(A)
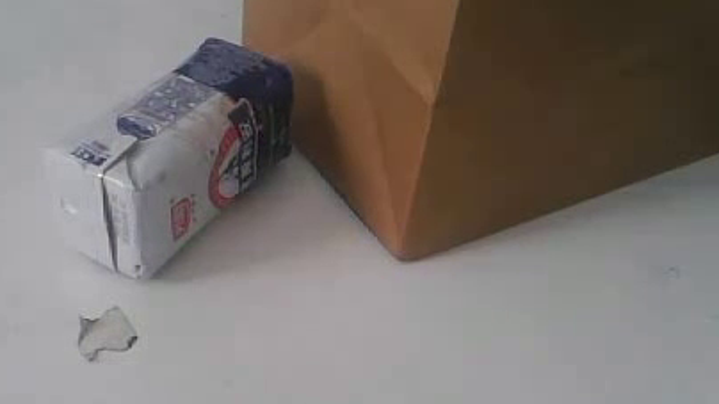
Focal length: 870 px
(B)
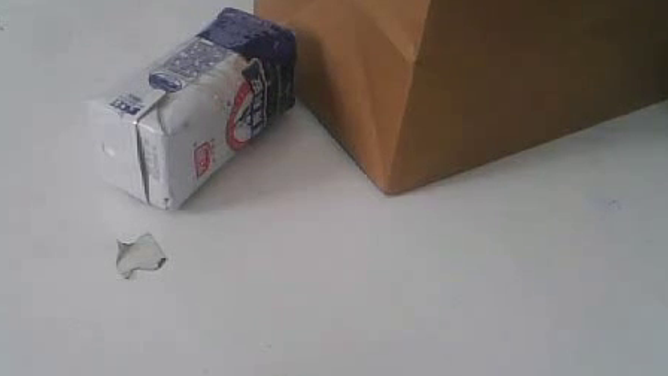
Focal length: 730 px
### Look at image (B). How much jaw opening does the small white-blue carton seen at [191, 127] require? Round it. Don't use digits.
five centimetres

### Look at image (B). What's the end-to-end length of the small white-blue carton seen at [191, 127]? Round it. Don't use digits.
eleven centimetres

